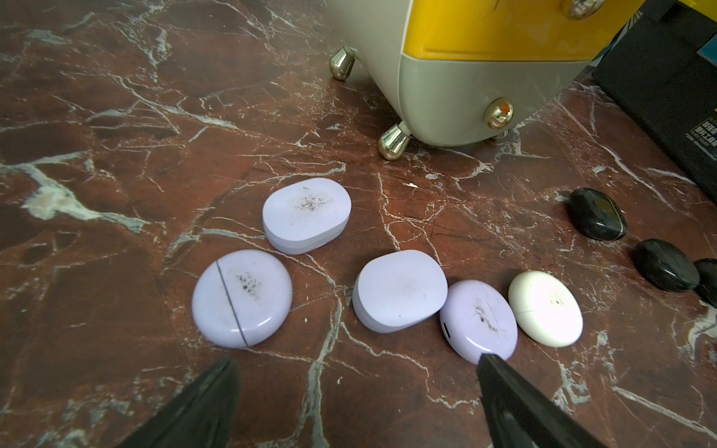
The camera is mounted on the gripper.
camera-to-pixel 542,179 distance	28.8cm
pixel 64,277 camera distance	13.4cm
camera-to-pixel 281,231 distance	15.0cm
larger camera distance pixel 163,386 or pixel 375,133	pixel 375,133
